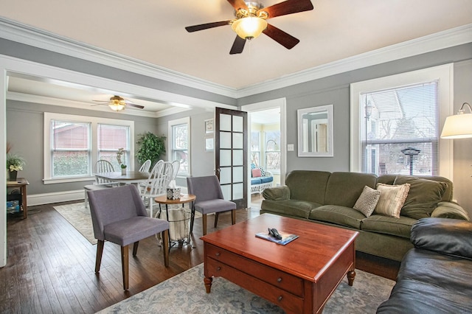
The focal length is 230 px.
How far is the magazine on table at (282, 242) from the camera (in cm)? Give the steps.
Edges: (255, 233), (296, 238)
True size ≈ 34.6 cm
Apparent size = √((296 - 255)² + (238 - 233)²) = 41 px
Depth = focal length × true size / apparent size = 230 × 34.6 / 41 = 194.1 cm
